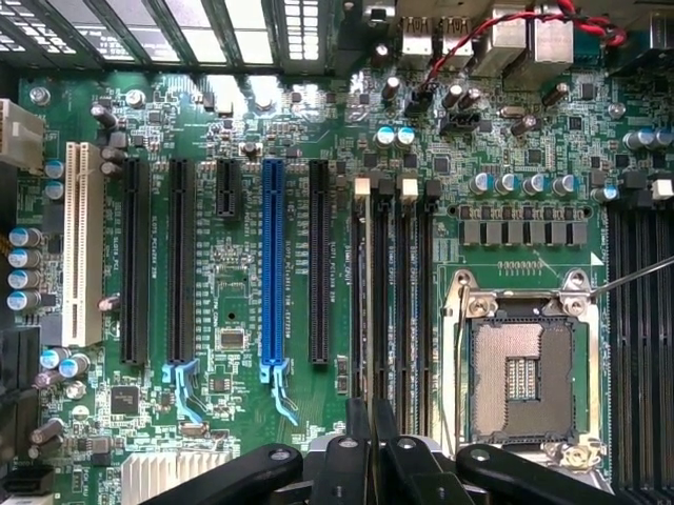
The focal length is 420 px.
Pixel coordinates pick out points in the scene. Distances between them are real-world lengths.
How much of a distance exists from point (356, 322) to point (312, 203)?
0.191 ft

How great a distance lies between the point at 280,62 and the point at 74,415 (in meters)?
0.18

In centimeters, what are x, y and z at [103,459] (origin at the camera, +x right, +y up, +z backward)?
(-10.4, -9.0, -18.3)

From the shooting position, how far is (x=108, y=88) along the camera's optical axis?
18.9 cm

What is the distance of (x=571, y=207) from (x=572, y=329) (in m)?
0.06

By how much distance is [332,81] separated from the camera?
19.5cm

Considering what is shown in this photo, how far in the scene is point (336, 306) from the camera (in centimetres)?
19.2

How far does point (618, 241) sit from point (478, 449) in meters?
0.15

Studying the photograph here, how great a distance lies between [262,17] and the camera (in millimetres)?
152

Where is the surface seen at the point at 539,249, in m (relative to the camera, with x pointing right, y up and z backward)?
(0.097, 0.004, -0.197)

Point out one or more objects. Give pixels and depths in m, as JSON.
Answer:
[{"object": "CPU socket", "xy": [520, 368], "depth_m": 0.194}]

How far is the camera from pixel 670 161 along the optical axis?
0.20m

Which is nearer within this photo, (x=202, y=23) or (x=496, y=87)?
(x=202, y=23)

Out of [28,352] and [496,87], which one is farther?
[496,87]

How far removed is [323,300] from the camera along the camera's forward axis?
18.9 centimetres

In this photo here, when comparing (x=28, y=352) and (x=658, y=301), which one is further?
(x=658, y=301)

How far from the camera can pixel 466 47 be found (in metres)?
0.18

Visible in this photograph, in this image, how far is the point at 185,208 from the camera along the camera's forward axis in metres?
0.19
